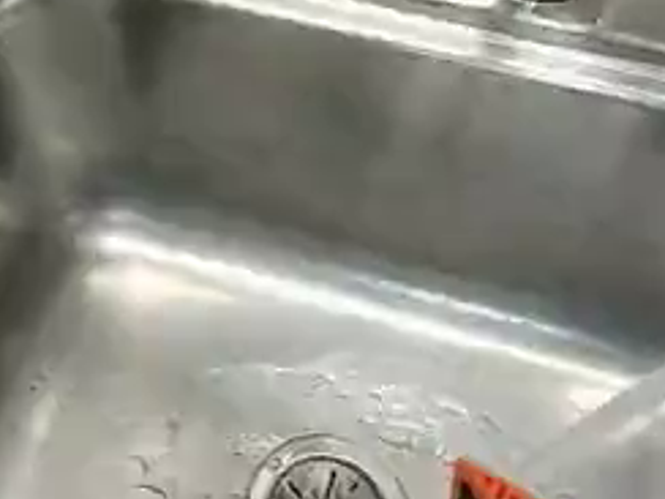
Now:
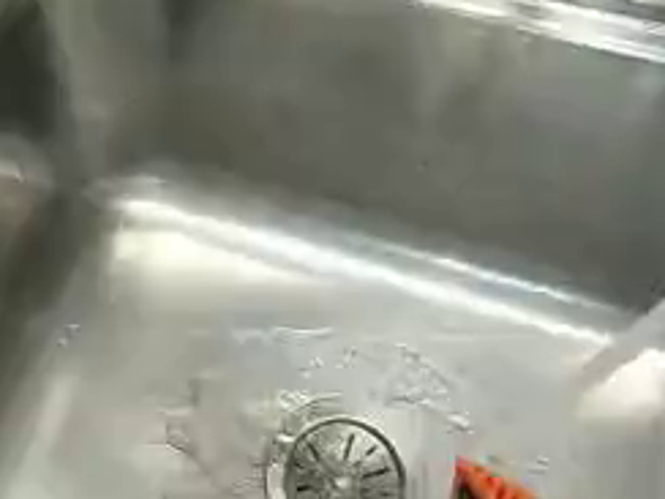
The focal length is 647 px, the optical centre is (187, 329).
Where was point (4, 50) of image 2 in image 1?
out of view
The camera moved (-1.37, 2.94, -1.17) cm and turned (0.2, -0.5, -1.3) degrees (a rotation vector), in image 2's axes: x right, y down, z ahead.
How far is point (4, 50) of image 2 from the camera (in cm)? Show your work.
Same point in image 1: out of view, so can't triangulate
Depth ≈ 33.0 cm
